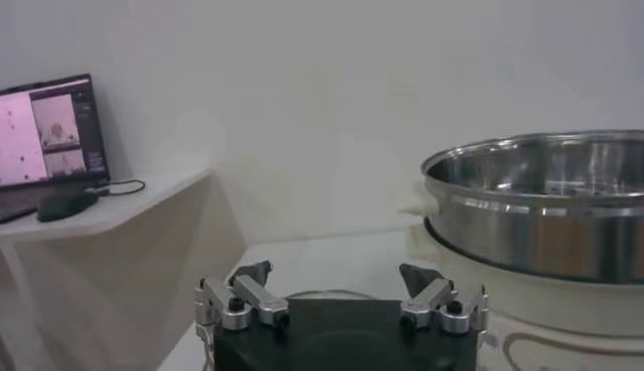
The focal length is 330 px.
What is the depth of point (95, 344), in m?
1.01
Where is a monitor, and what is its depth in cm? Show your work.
Pixel: (52, 151)
Edges: (46, 83), (54, 181)
Apparent size = sqrt((54 - 46)^2 + (181 - 83)^2) = 98 px
True size: about 23.9 cm
Distance from the camera = focal length * true size / apparent size = 330 * 23.9 / 98 = 80.5 cm
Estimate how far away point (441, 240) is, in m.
0.36
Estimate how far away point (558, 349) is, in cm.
29.7
